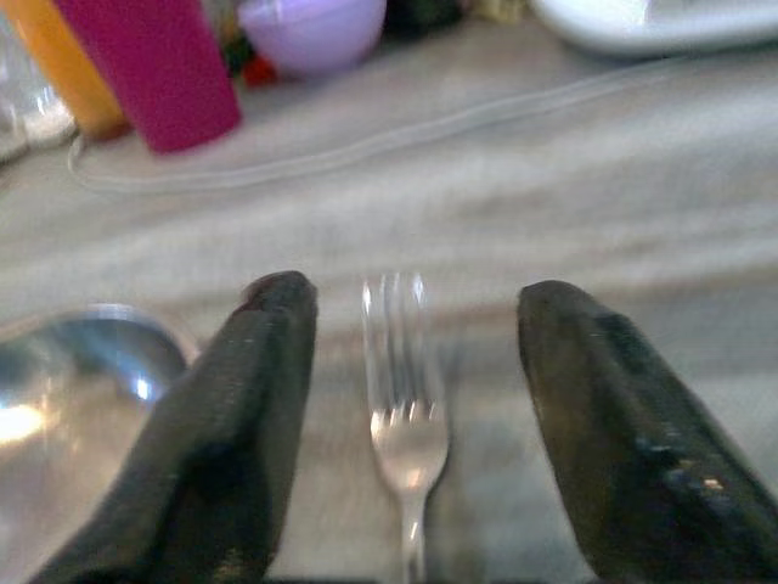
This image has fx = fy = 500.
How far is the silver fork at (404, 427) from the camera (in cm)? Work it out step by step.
Actual span ≈ 2.3 cm
Edge pixels: (370, 431), (447, 423)
Span in the image = √((447 − 370)² + (431 − 423)²) = 77 px
Depth = focal length × actual span / span in the image = 500 × 2.3 / 77 = 14.9 cm
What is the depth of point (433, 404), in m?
0.154
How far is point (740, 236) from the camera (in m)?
0.183
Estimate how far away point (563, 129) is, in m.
0.282
